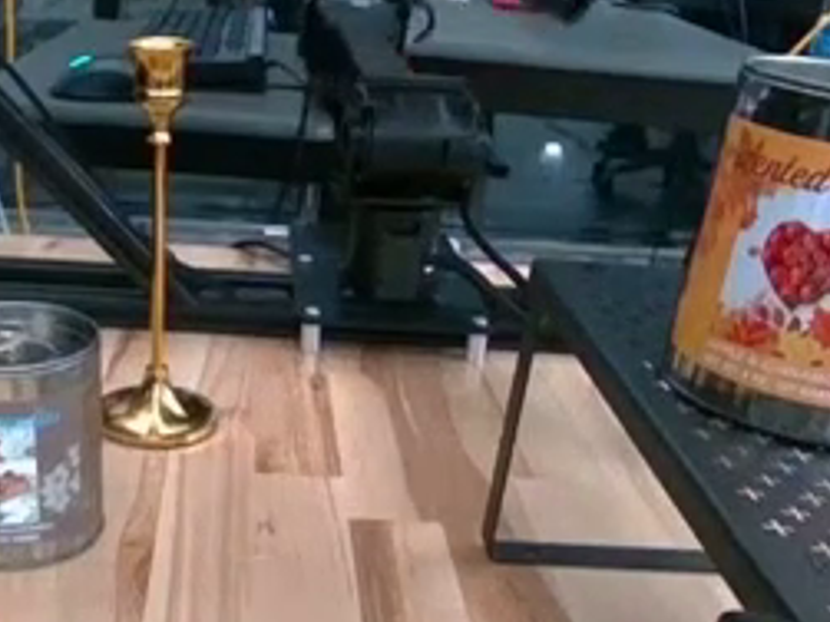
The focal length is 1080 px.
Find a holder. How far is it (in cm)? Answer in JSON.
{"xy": [160, 239], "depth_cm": 53.7}
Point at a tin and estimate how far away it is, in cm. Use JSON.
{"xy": [8, 435], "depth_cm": 42.0}
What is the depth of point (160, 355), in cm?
56.3
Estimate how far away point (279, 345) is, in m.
0.689
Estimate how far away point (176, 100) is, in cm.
50.0
